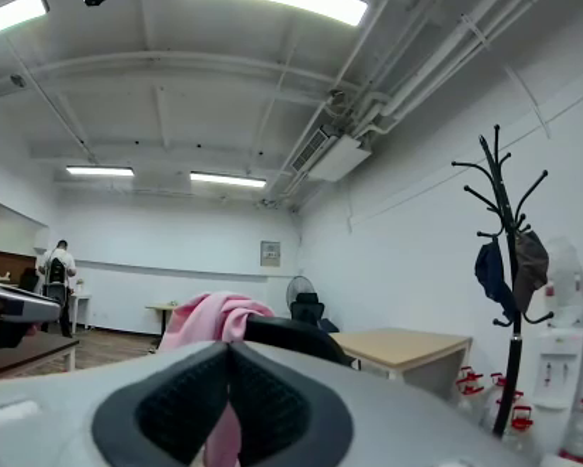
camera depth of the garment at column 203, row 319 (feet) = 1.0
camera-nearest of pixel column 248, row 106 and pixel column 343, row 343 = pixel column 343, row 343
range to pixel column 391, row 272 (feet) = 8.6
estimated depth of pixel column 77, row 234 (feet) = 10.6
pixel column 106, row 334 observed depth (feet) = 9.7
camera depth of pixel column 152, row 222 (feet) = 13.1
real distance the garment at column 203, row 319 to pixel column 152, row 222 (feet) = 15.5
